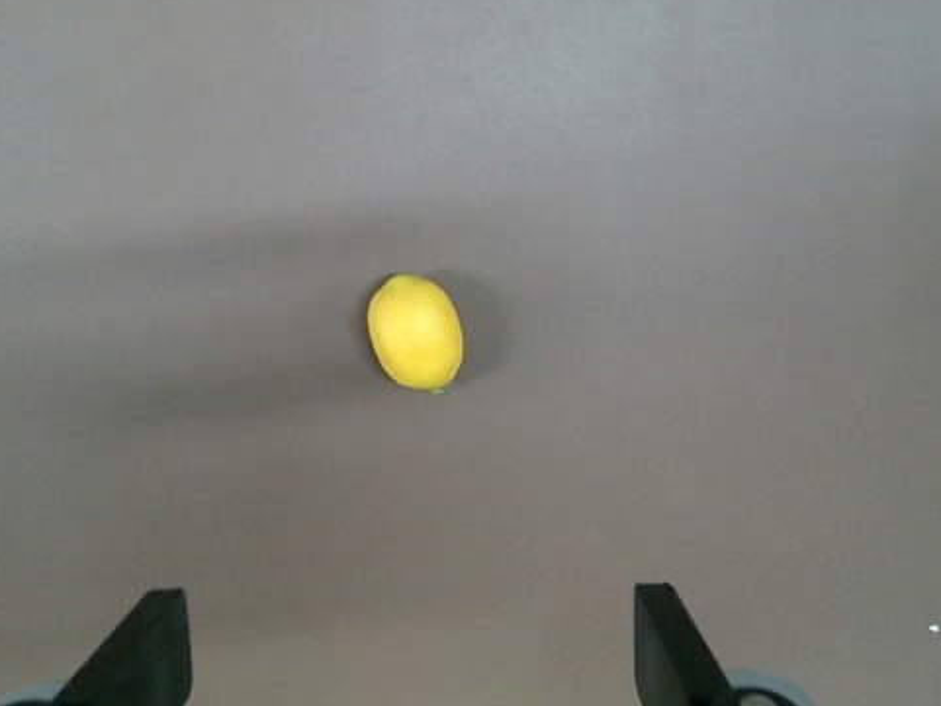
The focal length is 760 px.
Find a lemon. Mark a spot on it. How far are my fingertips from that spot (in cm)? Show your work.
Where the fingertips would meet: at (414, 595), depth ≈ 16.4 cm
Lemon: at (413, 321), depth ≈ 51.3 cm
Ahead = object depth - fingertip depth = 51.3 - 16.4 = 34.9 cm
Right of the fingertips ≈ -2.4 cm
Down from the fingertips ≈ -5.9 cm
Total distance = √(ahead² + right² + down²) = √(34.9² + (-2.4)² + (-5.9)²) = 35.5 cm
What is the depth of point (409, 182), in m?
0.545
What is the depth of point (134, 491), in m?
0.591
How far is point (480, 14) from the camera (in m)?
0.514
